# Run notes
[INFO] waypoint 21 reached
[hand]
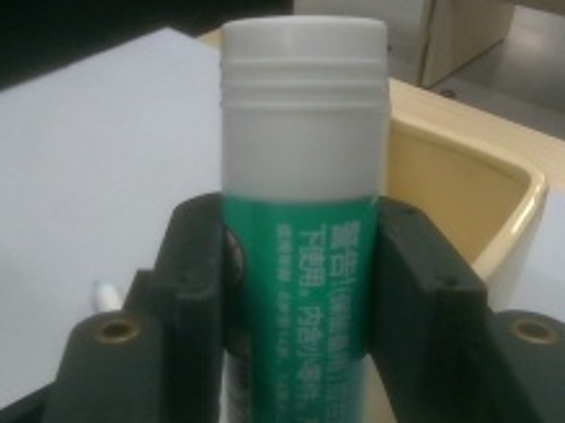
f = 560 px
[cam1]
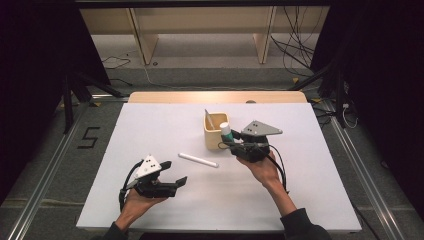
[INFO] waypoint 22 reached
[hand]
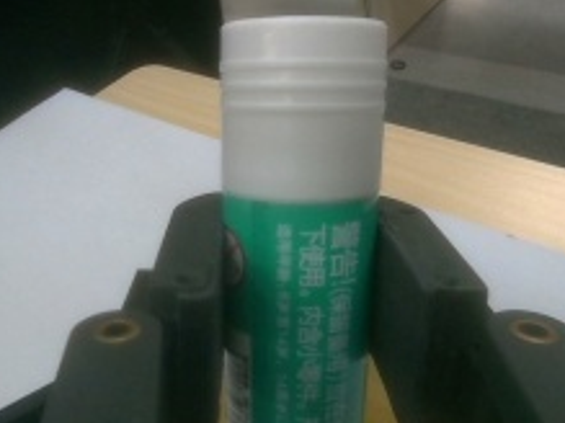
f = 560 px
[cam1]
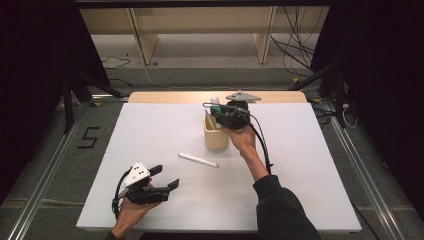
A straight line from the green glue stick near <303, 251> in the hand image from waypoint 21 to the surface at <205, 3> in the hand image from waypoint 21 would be 132.4 centimetres long.
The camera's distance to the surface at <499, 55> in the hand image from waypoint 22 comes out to 175.7 centimetres.
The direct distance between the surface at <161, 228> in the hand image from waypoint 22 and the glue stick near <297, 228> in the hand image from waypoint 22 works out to 28.8 centimetres.
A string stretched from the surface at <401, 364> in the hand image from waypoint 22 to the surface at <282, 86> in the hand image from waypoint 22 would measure 4.1 centimetres.
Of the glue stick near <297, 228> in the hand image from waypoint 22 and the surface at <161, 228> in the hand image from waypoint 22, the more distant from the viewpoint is the surface at <161, 228> in the hand image from waypoint 22.
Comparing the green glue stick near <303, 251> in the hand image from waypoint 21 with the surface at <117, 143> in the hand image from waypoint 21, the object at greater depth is the surface at <117, 143> in the hand image from waypoint 21.
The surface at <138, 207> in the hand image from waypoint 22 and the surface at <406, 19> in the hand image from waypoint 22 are 168.4 centimetres apart.
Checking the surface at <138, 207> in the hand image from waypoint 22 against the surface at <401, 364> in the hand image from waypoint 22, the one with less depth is the surface at <401, 364> in the hand image from waypoint 22.
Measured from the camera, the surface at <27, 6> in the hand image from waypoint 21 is 92.2 centimetres away.
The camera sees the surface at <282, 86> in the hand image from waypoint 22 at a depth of 7.7 centimetres.
